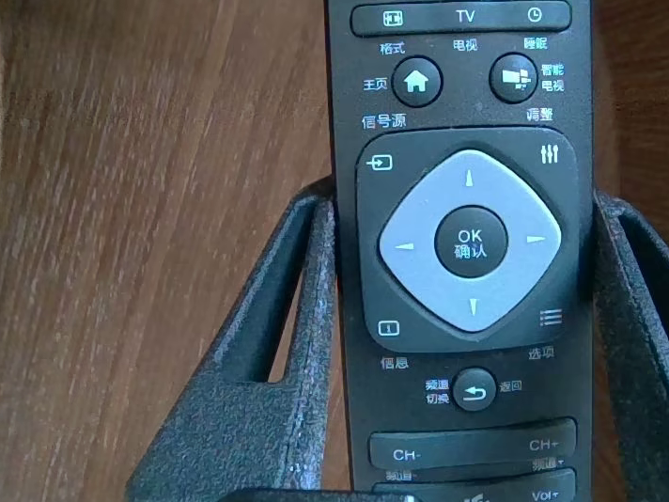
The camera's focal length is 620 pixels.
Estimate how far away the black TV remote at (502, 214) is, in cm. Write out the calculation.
Physical size ≈ 4.8 cm
Opposite edges: (336, 216), (592, 213)
Size in pixels = sqrt((592 - 336)^2 + (216 - 213)^2) = 256 px
Depth = focal length * physical size / size in pixels = 620 * 4.8 / 256 = 11.6 cm
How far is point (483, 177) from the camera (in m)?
0.112
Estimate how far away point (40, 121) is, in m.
0.204
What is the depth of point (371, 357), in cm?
11.5
